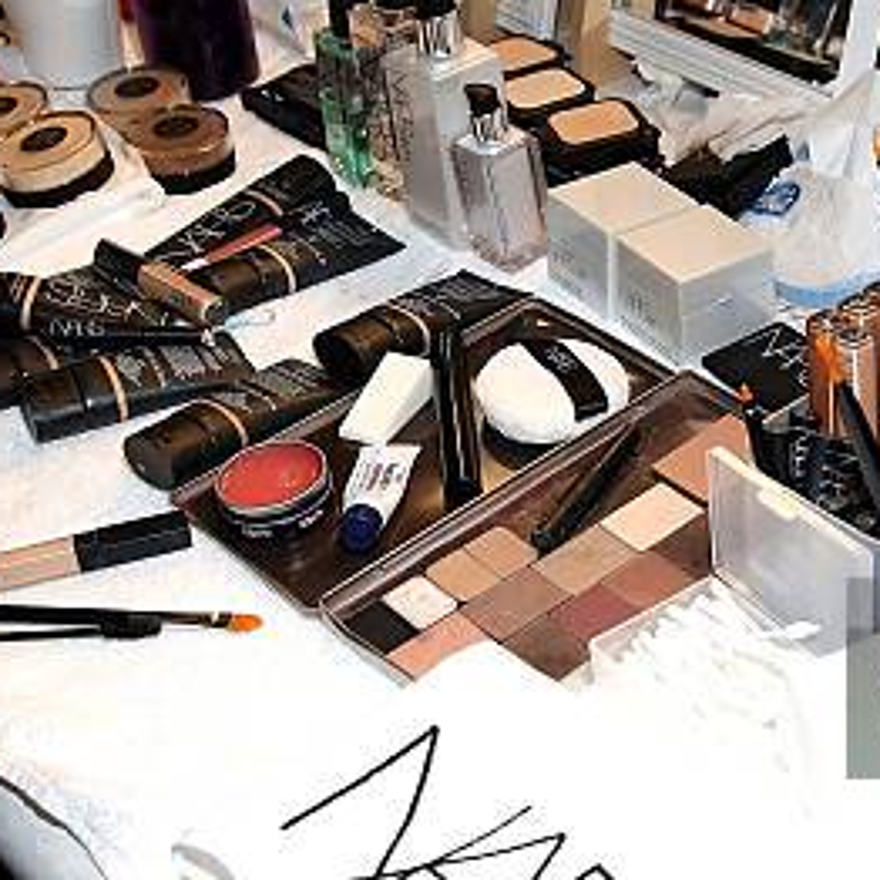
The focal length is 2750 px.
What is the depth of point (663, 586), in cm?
119.4
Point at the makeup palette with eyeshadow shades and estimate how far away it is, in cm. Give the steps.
Position in the image: (562, 579)
Edge pixels: (367, 646), (743, 441)
Size in the image = √((743 − 367)² + (646 − 441)²) = 428 px
Real size ≈ 18.8 cm
Distance from the camera = focal length × real size / size in the image = 2750 × 18.8 / 428 = 120.8 cm
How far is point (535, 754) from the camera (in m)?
1.073
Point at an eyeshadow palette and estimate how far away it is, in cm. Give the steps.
Position in the image: (421, 492)
Edge pixels: (250, 565), (619, 340)
Size in the image = √((619 − 250)² + (565 − 340)²) = 432 px
Real size ≈ 19.4 cm
Distance from the camera = focal length × real size / size in the image = 2750 × 19.4 / 432 = 123.5 cm
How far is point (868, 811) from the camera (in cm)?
104.6
